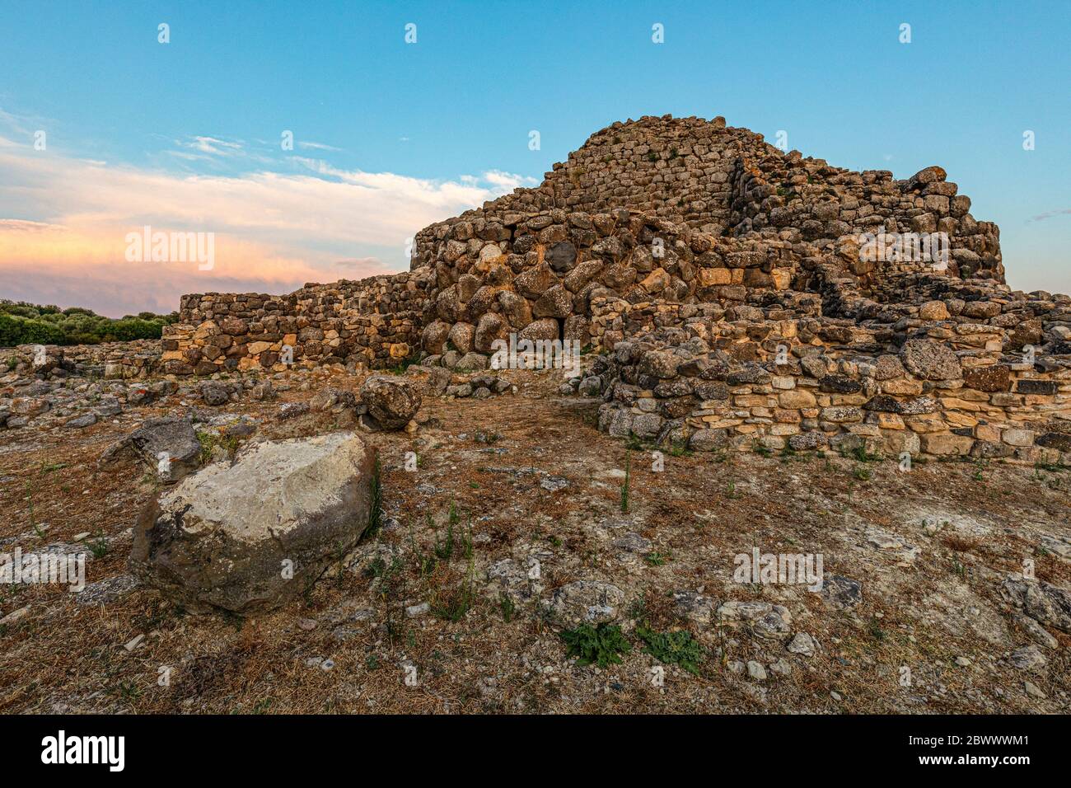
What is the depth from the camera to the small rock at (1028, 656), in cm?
253.9
